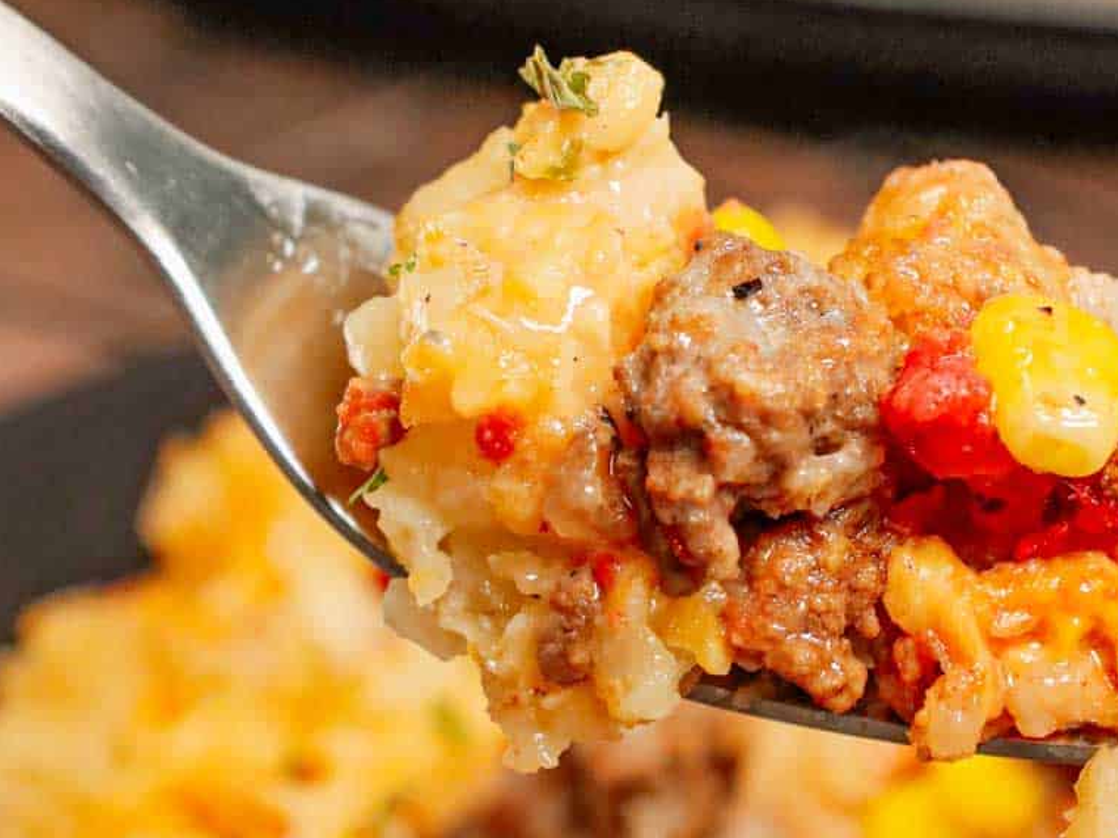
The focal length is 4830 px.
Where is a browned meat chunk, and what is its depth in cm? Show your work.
Location: (754, 395)
Edges: (701, 572), (796, 254)
Span in pixels = sqrt((796 - 701)**2 + (572 - 254)**2) = 332 px
Real span ~ 1.9 cm
Distance from the camera = focal length * real span / span in pixels = 4830 * 1.9 / 332 = 27.6 cm
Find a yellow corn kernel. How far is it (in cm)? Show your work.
Location: (1053, 382)
Edges: (1005, 299), (1098, 469)
Span in pixels = sqrt((1098 - 1005)**2 + (469 - 299)**2) = 194 px
Real span ~ 1.1 cm
Distance from the camera = focal length * real span / span in pixels = 4830 * 1.1 / 194 = 27.4 cm
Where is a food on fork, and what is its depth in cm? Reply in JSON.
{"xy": [834, 479], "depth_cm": 28.6}
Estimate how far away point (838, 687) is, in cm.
28.7
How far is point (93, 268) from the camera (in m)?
0.46
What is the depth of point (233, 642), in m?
0.37
